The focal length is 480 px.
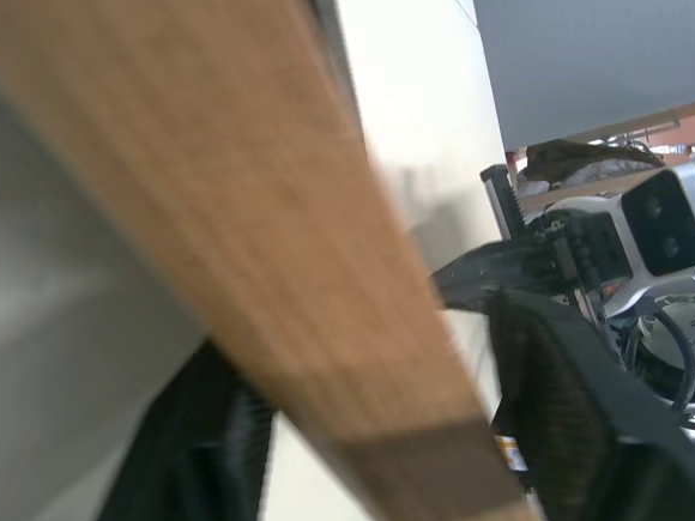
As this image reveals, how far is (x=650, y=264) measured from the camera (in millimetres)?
198

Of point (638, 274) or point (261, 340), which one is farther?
point (638, 274)

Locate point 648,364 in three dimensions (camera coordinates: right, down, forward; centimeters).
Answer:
(21.5, 7.5, 33.5)

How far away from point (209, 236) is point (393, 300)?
0.98 inches

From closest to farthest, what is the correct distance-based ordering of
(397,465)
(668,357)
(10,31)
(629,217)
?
(10,31)
(397,465)
(629,217)
(668,357)

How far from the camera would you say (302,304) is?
0.062 metres

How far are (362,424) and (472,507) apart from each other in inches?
1.10

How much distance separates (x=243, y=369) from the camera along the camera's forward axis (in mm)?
66

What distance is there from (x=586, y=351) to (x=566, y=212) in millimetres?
179

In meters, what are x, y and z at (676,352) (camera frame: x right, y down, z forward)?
(0.221, 0.062, 0.315)

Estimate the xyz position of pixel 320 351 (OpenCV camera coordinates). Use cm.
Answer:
(-0.4, 1.2, 6.5)

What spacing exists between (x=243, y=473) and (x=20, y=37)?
0.061m

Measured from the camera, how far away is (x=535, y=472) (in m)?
0.073

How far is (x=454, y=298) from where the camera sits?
19.9cm

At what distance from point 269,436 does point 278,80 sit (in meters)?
0.053

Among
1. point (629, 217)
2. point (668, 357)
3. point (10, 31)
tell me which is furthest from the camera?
point (668, 357)

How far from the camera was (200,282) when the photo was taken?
6.0 cm

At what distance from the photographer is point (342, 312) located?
6.3 cm

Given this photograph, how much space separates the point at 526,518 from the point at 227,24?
0.090m

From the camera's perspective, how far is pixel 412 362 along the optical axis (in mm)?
66

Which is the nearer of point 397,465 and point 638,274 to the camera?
point 397,465

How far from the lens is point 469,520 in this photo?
81 mm
